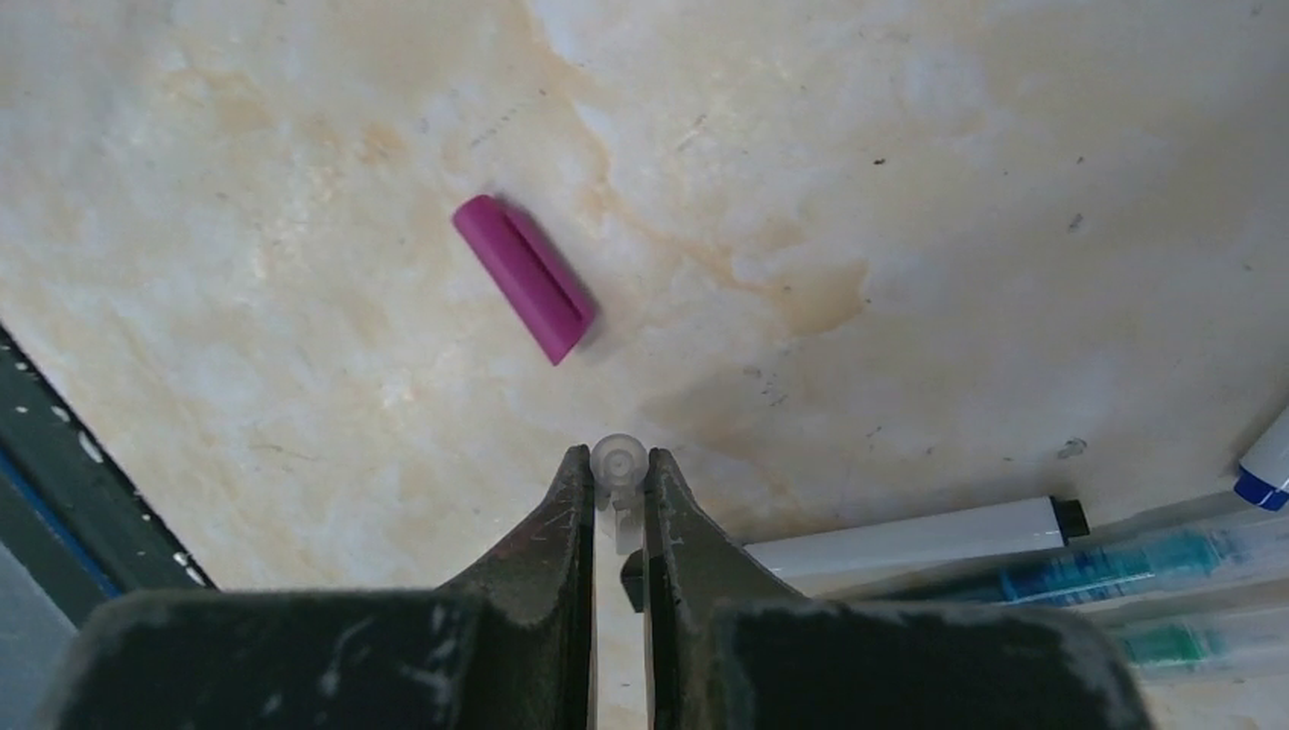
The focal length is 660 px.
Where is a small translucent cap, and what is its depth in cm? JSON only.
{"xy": [623, 452], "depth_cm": 15.9}
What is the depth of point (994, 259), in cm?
12.1
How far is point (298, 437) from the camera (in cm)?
21.7
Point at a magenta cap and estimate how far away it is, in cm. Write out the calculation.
Position in the image: (538, 285)
Edges: (476, 197), (577, 339)
Apparent size = sqrt((577 - 476)**2 + (339 - 197)**2) = 174 px
True size ~ 4.0 cm
Depth = focal length * true size / apparent size = 660 * 4.0 / 174 = 15.2 cm
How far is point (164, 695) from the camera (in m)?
0.03
